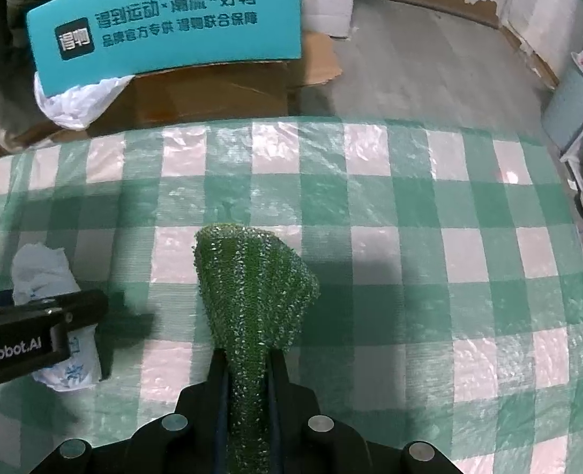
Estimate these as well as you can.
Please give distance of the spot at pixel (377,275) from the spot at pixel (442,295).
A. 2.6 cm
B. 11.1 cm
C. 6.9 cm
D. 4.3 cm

D.

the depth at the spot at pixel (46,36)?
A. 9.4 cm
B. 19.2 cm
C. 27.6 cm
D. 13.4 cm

C.

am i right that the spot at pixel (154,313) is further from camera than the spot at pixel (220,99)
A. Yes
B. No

B.

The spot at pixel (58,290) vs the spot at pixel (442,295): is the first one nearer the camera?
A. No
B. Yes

B.

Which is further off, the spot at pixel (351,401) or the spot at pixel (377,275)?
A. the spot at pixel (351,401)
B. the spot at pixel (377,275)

B.

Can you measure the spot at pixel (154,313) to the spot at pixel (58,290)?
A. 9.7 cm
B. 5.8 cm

B.

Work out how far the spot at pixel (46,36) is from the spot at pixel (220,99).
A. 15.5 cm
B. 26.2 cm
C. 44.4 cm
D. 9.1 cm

B.

